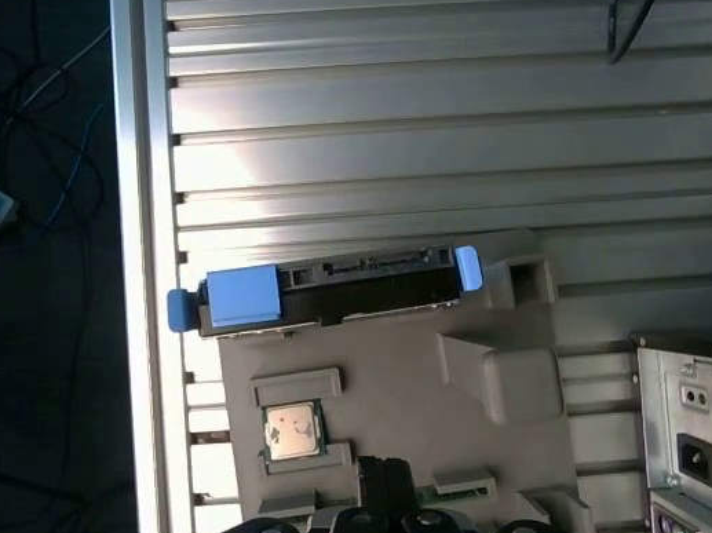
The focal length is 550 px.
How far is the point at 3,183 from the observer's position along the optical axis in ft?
3.784

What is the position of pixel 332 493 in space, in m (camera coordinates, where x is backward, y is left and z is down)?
(-0.345, 0.015, 0.145)

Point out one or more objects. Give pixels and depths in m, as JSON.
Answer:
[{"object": "processor chip", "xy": [292, 430], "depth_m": 0.339}, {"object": "disk", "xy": [325, 284], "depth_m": 0.207}, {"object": "ribbed metal table", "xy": [387, 115], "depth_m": 0.371}, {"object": "grey fixture plate", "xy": [415, 405], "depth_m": 0.351}]

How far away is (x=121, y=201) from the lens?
1.182 ft

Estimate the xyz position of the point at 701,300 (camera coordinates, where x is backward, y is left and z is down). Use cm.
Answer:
(-37.0, -23.5, 2.3)

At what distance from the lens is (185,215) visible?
362 millimetres

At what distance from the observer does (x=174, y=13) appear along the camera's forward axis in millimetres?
370

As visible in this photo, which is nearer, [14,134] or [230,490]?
[230,490]

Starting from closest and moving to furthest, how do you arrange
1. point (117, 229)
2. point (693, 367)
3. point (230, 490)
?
1. point (693, 367)
2. point (230, 490)
3. point (117, 229)

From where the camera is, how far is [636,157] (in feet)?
1.230

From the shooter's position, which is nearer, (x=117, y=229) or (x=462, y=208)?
(x=462, y=208)

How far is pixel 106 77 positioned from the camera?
1179mm

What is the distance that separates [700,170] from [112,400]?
3.700ft

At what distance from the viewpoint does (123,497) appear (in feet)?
3.706

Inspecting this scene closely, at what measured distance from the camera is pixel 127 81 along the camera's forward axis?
36.3 centimetres

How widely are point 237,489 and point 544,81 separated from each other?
34.3 centimetres

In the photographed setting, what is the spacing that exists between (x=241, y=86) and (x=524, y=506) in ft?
1.086

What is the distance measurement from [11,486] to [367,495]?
129.4 centimetres
